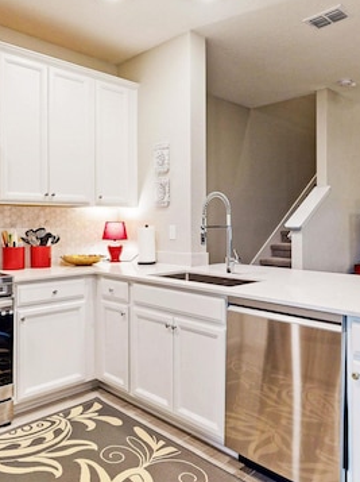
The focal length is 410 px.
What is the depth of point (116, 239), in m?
3.596
